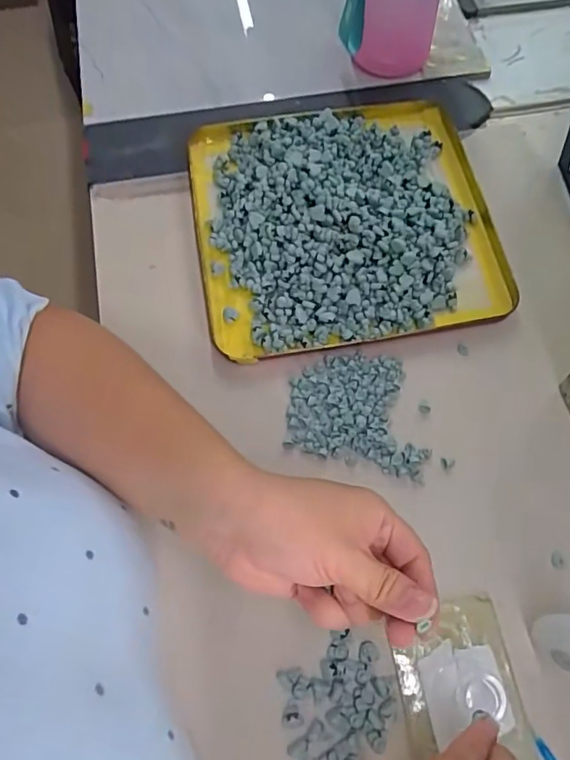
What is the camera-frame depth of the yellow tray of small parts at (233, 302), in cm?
43.9
